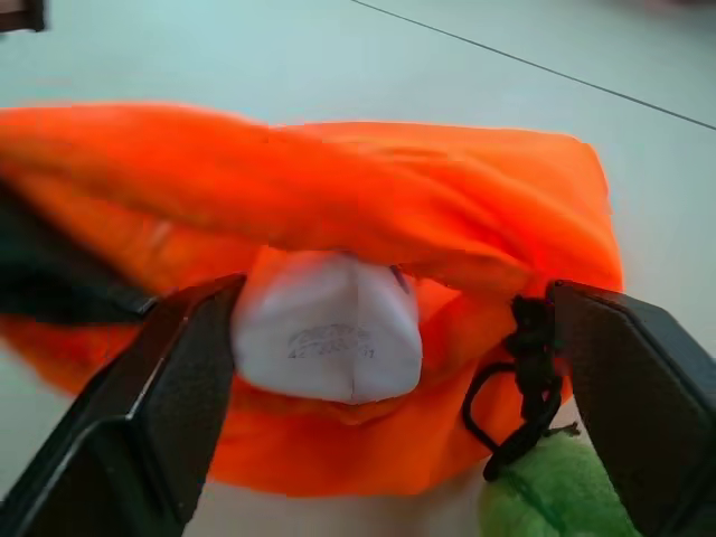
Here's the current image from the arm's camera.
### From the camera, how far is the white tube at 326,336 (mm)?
91 mm

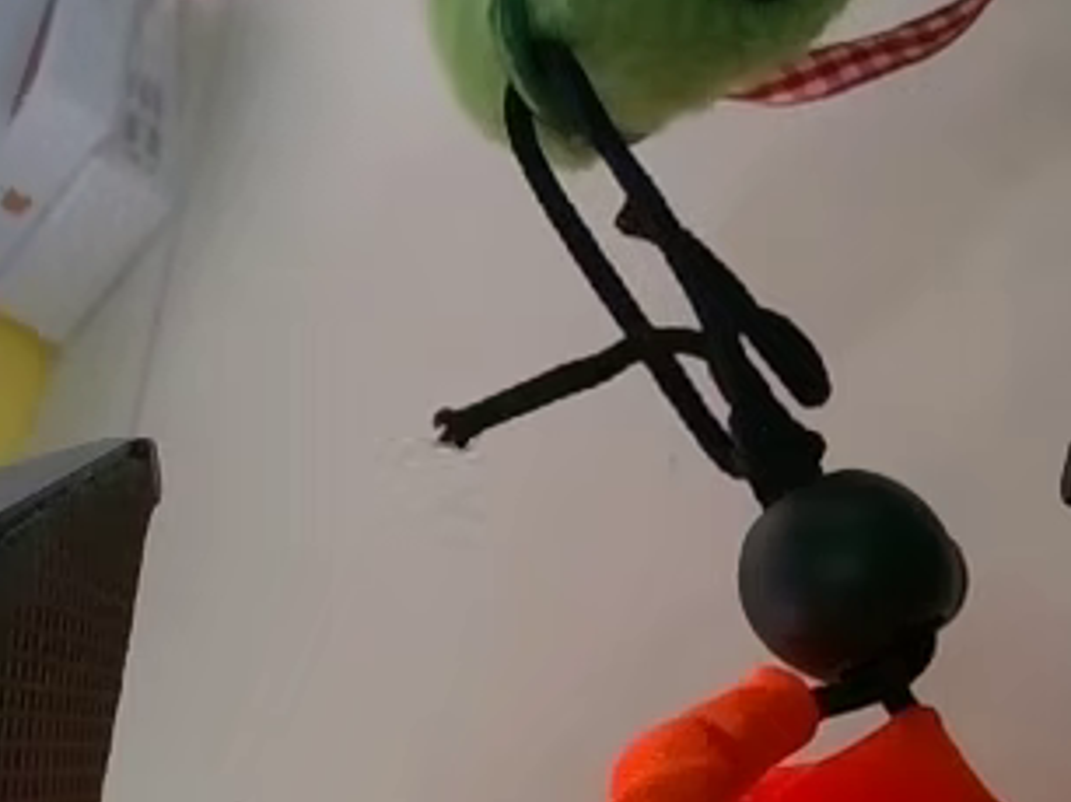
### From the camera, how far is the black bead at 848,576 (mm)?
116 mm

